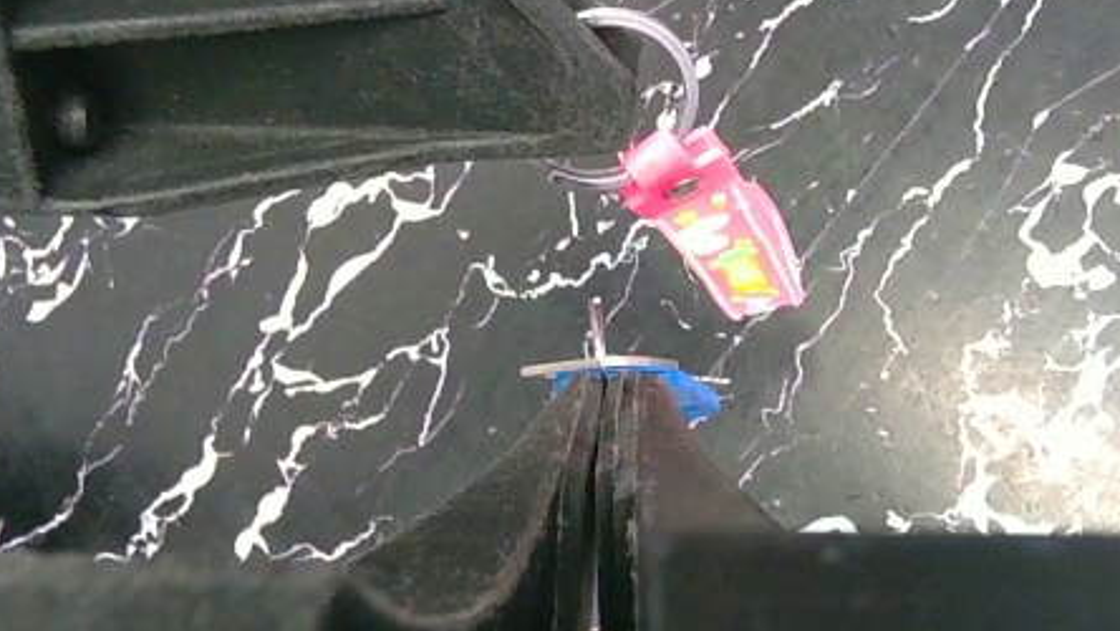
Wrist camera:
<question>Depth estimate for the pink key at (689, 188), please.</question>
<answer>It's about 16.3 cm away.</answer>
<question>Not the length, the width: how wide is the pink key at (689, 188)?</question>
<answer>About 1.8 cm.</answer>
